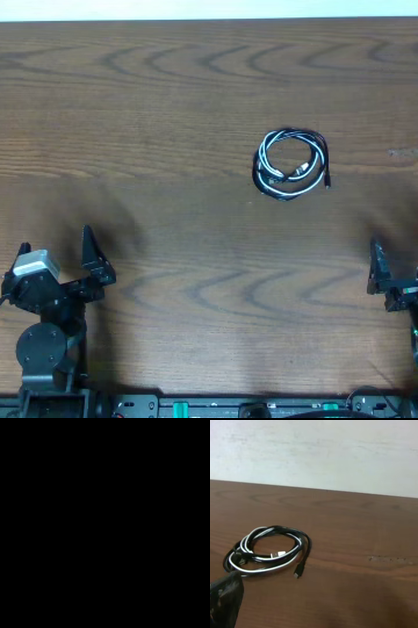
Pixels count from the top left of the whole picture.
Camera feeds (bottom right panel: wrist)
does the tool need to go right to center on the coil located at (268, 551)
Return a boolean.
false
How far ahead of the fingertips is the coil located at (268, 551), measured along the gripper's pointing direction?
22.9 centimetres
